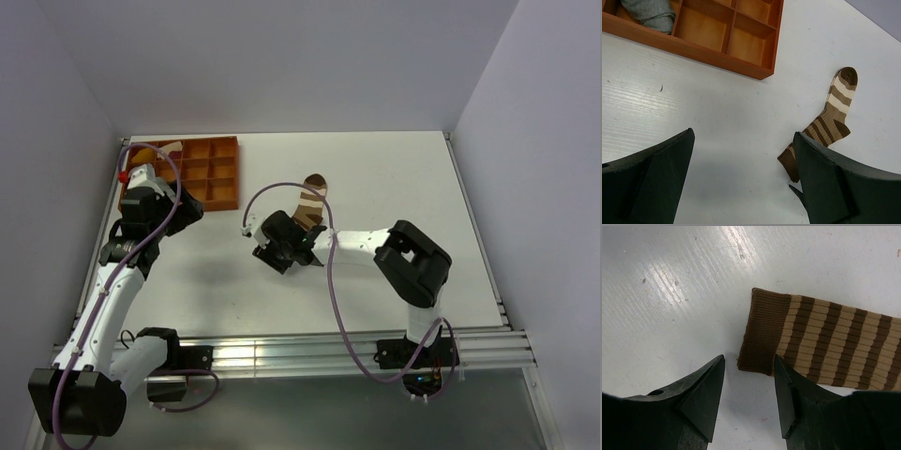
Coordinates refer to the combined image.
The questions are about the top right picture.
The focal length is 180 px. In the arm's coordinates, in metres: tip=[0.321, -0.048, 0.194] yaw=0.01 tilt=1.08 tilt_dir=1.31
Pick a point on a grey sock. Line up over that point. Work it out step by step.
Grey sock: pixel (648, 12)
Going straight down, the gripper lands at: (699, 135)
Gap right in the image ≈ -0.087 m
Gap up in the image ≈ 0.167 m
Image right, in the arm's axes = (cos(yaw), sin(yaw)) = (cos(0.01), sin(0.01)) = (1.000, 0.010)
Image up, in the arm's axes = (-sin(yaw), cos(yaw)) = (-0.010, 1.000)
Move = gap right × image right + gap up × image up = -0.087 × (1.000, 0.010) + 0.167 × (-0.010, 1.000) = (-0.089, 0.166) m
Target = tip + move = (0.321, -0.048) + (-0.089, 0.166) = (0.232, 0.118) m
Distance to move = √((-0.089)² + 0.166²) = 0.188 m
Already lined up (within 0.02 m)? 0.188 ≥ 0.02, so no
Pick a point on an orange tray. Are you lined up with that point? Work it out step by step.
Orange tray: pixel (695, 49)
Going straight down, the gripper lands at: (699, 135)
Gap right in the image ≈ -0.022 m
Gap up in the image ≈ 0.130 m
Image right, in the arm's axes = (cos(yaw), sin(yaw)) = (cos(0.01), sin(0.01)) = (1.000, 0.010)
Image up, in the arm's axes = (-sin(yaw), cos(yaw)) = (-0.010, 1.000)
Move = gap right × image right + gap up × image up = -0.022 × (1.000, 0.010) + 0.130 × (-0.010, 1.000) = (-0.023, 0.130) m
Target = tip + move = (0.321, -0.048) + (-0.023, 0.130) = (0.298, 0.082) m
Distance to move = √((-0.023)² + 0.130²) = 0.132 m
Lined up (within 0.02 m)? 0.132 ≥ 0.02, so no
